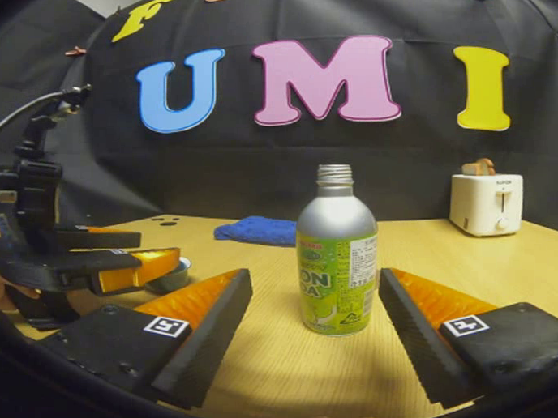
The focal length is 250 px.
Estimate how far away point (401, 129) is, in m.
0.560
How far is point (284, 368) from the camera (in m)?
0.142
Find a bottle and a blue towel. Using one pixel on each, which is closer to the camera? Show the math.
Bottle: at (336, 228), depth ≈ 17.2 cm
Blue towel: at (258, 230), depth ≈ 50.0 cm
Compare the depths: 17.2 < 50.0
Closer: bottle
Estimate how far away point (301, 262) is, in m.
0.191
